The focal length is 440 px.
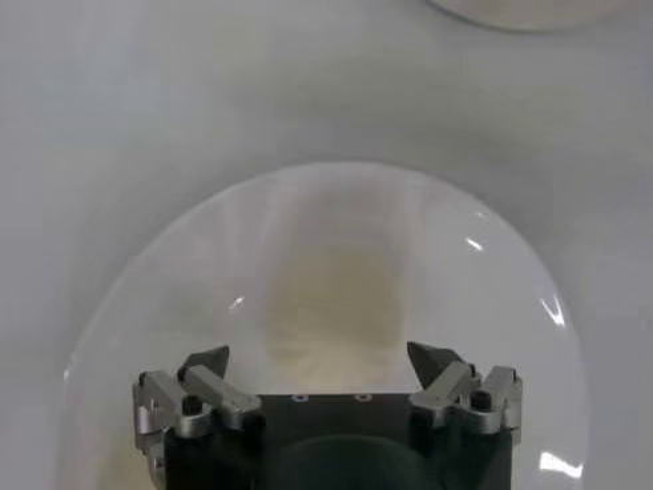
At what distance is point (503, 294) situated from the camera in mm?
279

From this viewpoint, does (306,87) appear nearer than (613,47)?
Yes

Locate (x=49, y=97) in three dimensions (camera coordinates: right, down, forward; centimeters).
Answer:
(-14.8, -7.9, 22.7)

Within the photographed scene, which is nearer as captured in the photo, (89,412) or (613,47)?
(89,412)

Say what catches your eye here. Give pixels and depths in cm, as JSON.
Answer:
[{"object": "blurred baozi", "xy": [325, 300], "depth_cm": 25.7}]

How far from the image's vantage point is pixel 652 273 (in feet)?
1.067

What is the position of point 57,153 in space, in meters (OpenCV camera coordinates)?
(-0.144, -0.049, 0.228)

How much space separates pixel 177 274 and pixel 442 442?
0.153 metres

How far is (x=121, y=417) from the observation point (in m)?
0.227

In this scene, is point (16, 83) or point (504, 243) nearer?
point (16, 83)

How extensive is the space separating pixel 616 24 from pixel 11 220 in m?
0.400

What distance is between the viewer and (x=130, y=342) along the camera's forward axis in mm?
226

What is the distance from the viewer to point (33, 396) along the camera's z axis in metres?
0.225

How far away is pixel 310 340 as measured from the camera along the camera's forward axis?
0.256 m

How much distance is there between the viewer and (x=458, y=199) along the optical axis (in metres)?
0.263

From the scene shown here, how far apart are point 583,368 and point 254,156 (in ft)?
0.816

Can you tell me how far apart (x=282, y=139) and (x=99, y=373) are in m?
0.162

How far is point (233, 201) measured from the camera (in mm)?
232
